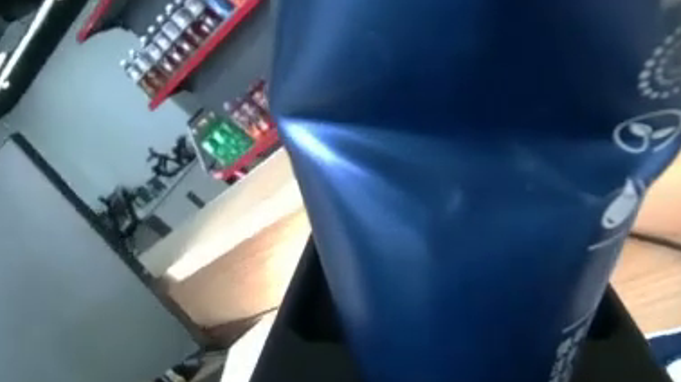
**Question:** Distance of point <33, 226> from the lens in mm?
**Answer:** approx. 642mm

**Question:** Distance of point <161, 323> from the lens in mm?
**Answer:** approx. 629mm

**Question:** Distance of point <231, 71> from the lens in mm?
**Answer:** approx. 2281mm

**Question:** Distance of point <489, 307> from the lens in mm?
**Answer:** approx. 55mm

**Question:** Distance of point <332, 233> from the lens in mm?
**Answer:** approx. 57mm

